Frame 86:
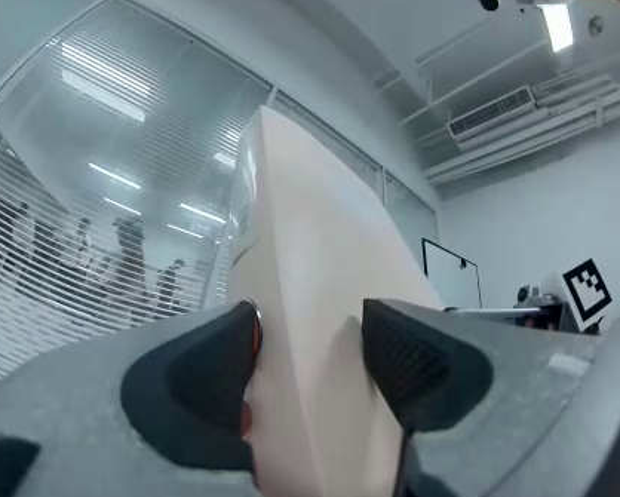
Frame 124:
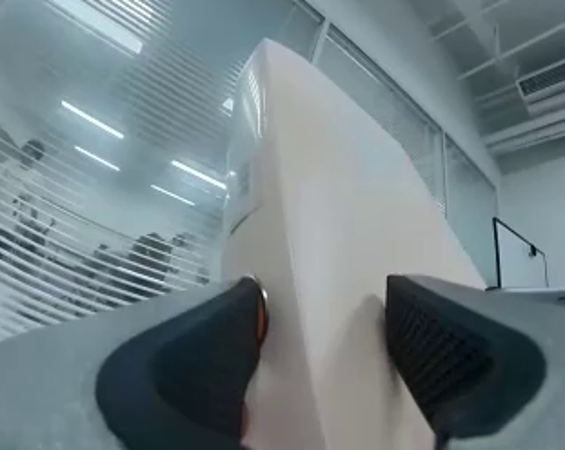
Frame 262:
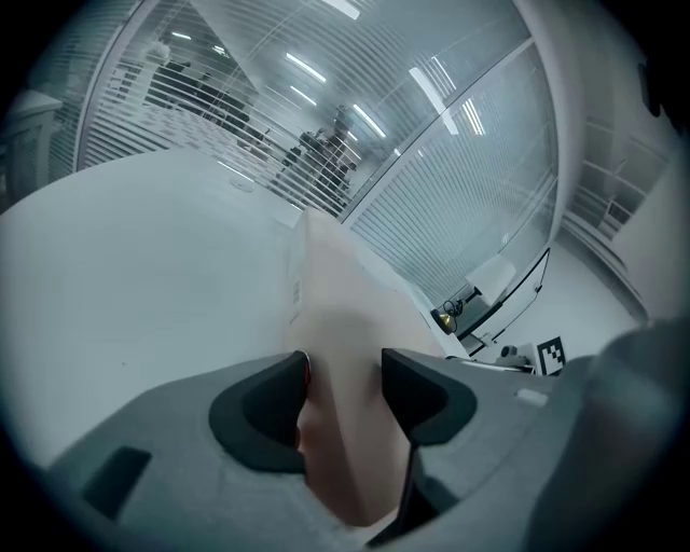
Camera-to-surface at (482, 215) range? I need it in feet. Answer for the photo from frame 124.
5.6 feet
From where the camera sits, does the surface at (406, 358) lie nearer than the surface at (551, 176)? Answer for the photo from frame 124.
yep
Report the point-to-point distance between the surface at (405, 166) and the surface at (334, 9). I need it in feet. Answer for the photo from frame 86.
5.2 feet
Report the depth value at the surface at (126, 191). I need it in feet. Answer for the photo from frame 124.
2.0 feet
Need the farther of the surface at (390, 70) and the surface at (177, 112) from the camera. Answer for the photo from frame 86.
the surface at (390, 70)
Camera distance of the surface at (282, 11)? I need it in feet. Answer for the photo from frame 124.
2.9 feet
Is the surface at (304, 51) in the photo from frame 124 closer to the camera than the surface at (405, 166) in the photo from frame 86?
yep
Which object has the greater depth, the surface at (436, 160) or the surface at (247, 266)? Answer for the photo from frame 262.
the surface at (436, 160)
